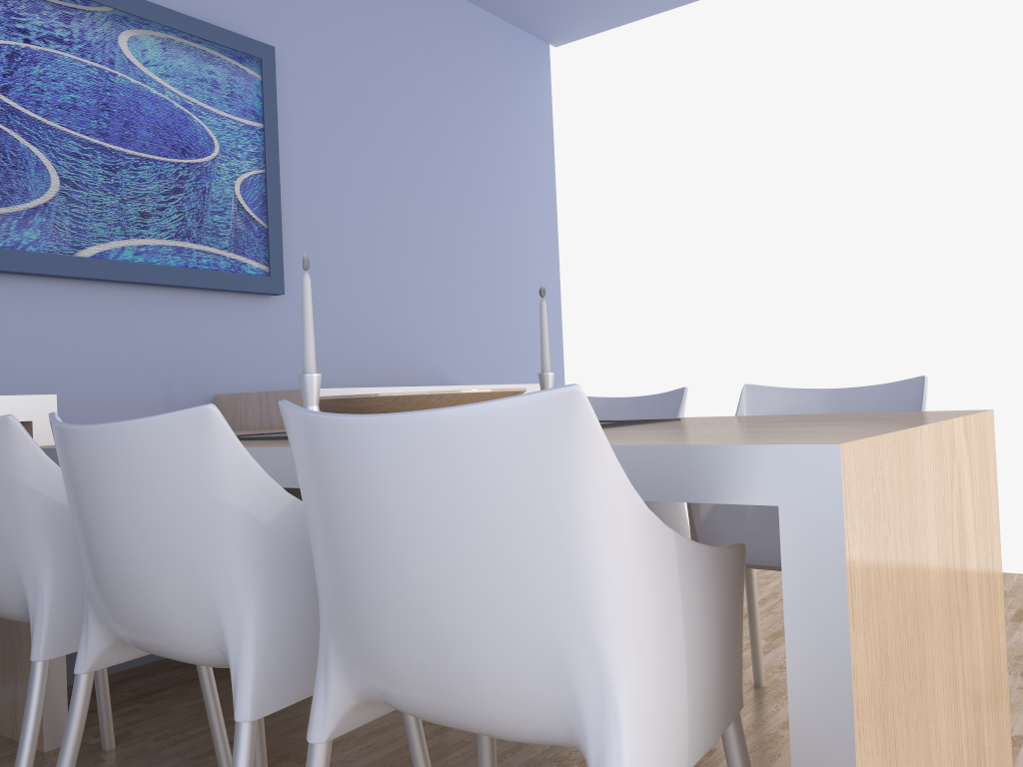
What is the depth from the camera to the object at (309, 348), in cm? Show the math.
Edges: (308, 257), (308, 409)
Real size parallel to the image plane ~ 27.6 cm
Size in pixels = 409 - 257 = 152 px
Focal length ~ 890 px
Depth = focal length * real size / size in pixels = 890 * 27.6 / 152 = 161.6 cm
